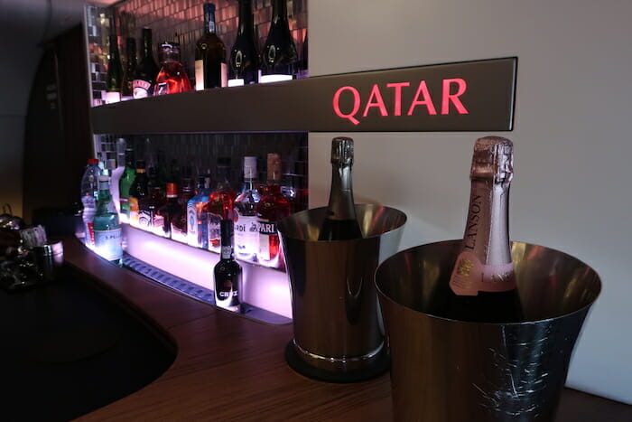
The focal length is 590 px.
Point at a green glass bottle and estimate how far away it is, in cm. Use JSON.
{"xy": [107, 224], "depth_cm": 167.4}
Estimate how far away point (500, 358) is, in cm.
54.8
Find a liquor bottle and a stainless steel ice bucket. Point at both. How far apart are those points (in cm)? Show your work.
Liquor bottle: at (486, 241), depth: about 67.5 cm
Stainless steel ice bucket: at (338, 295), depth: about 81.0 cm
Offset in the image plane: about 18.4 cm
Depth offset = 81.0 - 67.5 = 13.5 cm
Straight-line distance = sqrt(offset in the image plane^2 + depth offset^2) = sqrt(18.4^2 + 13.5^2) = 22.8 cm
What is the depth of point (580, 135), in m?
0.76
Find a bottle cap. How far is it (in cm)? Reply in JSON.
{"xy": [493, 159], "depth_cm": 60.9}
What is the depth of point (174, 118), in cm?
136.1
